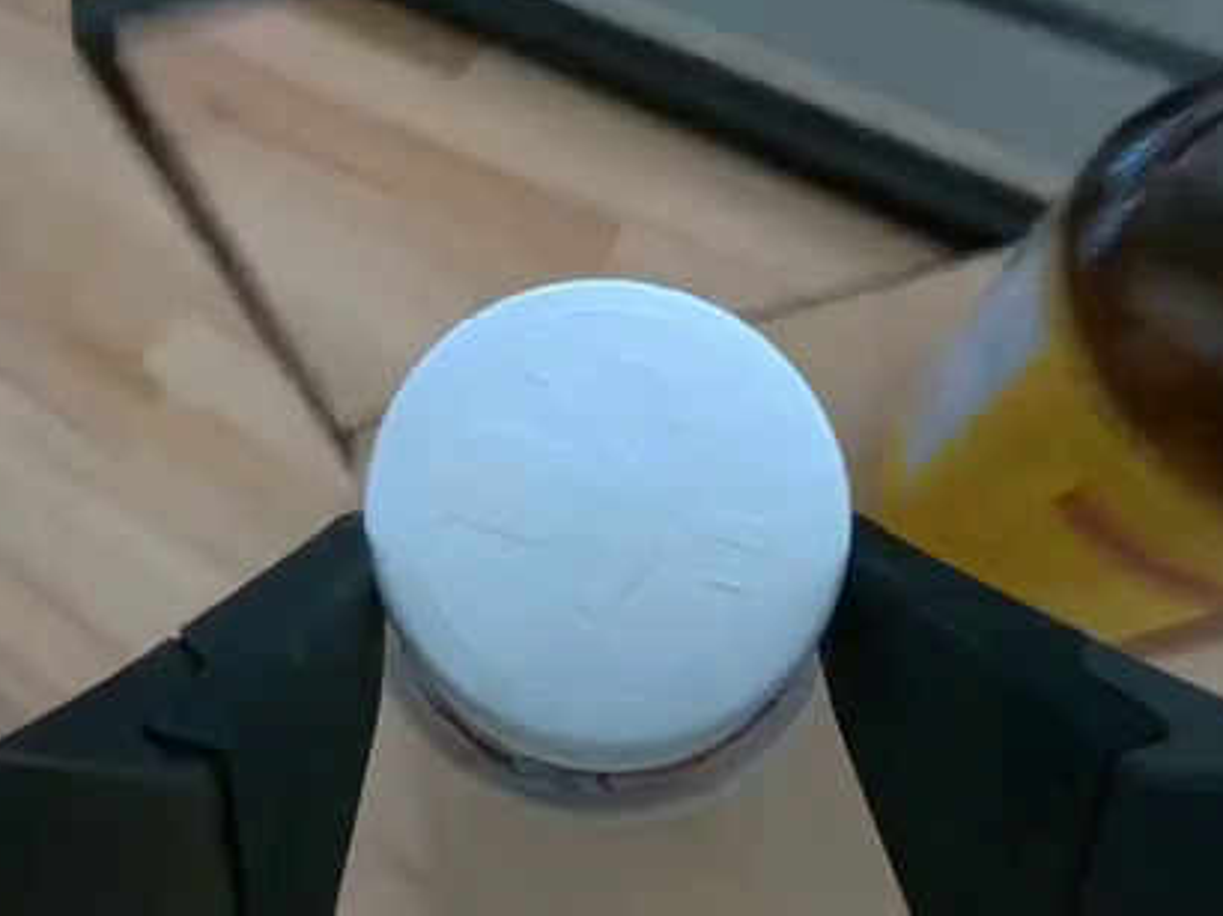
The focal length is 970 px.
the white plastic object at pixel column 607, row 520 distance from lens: 9.6 cm
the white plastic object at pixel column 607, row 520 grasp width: 4.8 cm
